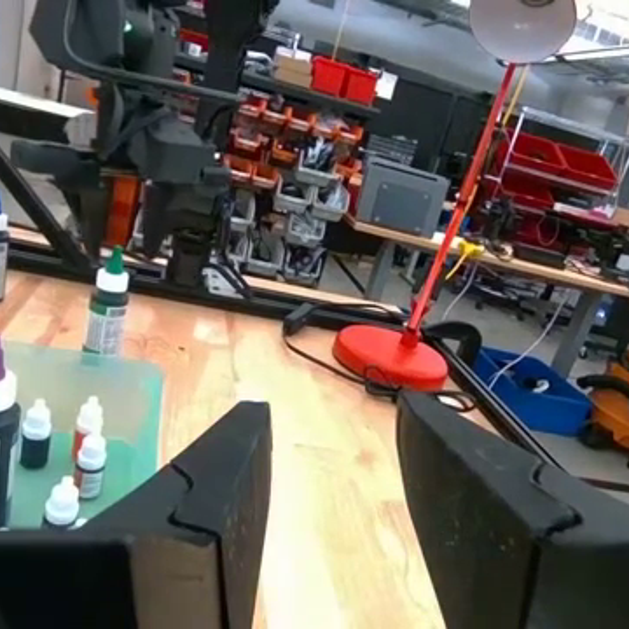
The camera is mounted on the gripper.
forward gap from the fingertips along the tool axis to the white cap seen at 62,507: 159 millimeters
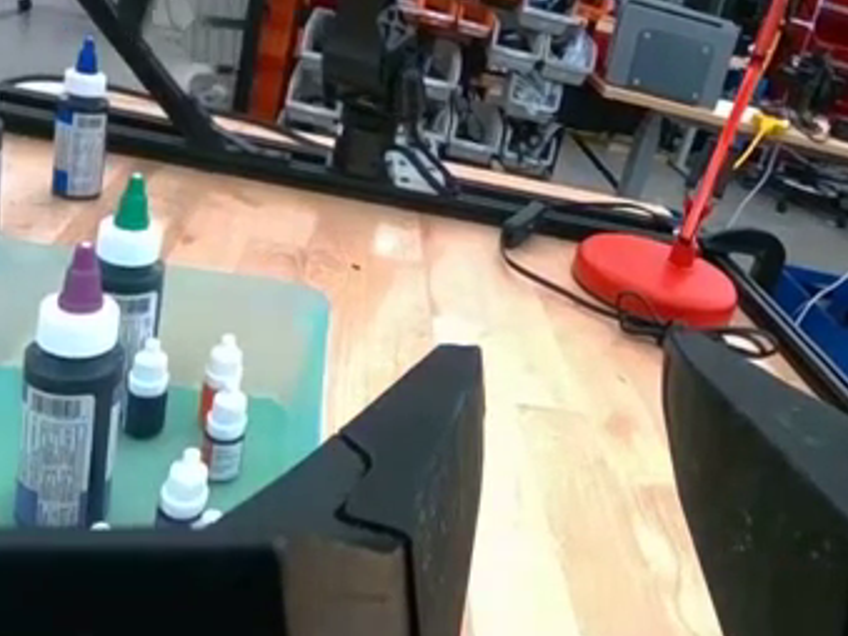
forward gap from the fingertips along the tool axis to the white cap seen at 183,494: 160 millimeters
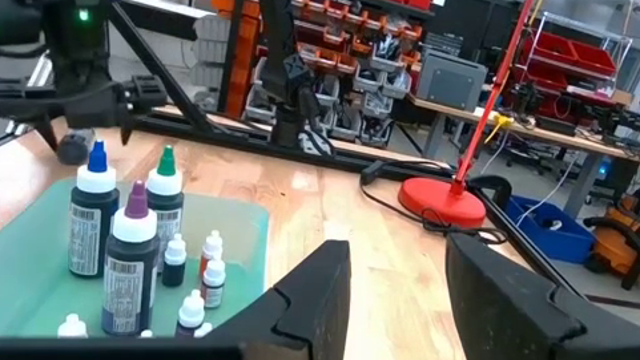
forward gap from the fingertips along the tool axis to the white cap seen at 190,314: 160 millimeters
